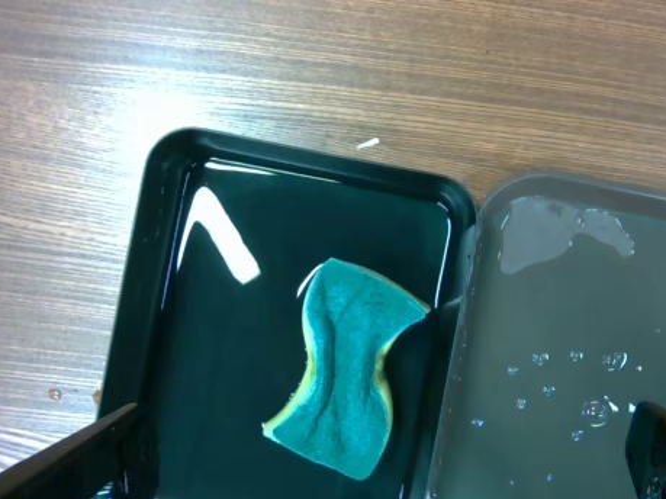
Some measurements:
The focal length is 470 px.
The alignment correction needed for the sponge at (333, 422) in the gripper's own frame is 3 cm left and 13 cm down.
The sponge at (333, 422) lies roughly 19 cm from the fingertips.
